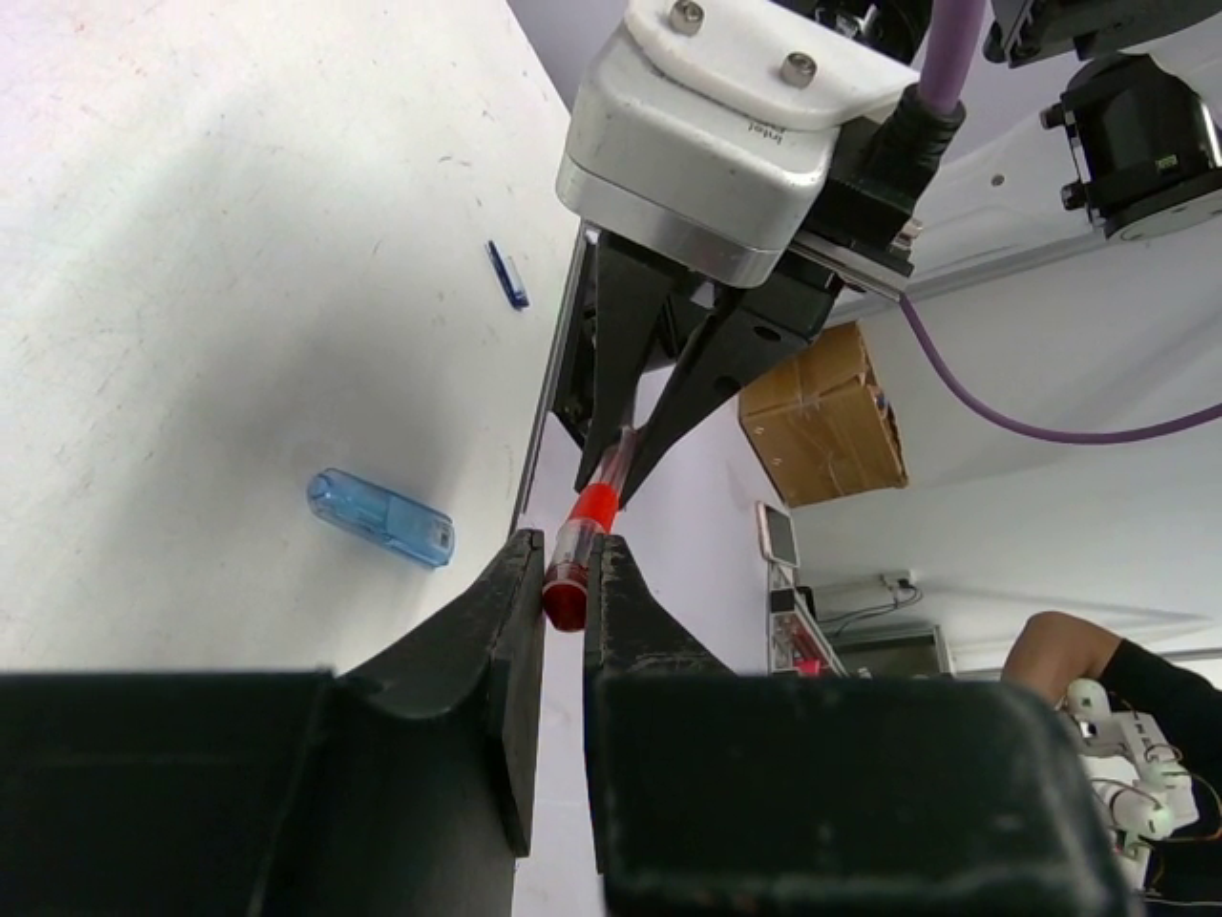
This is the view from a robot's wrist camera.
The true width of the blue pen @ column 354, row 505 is 2.4 cm.
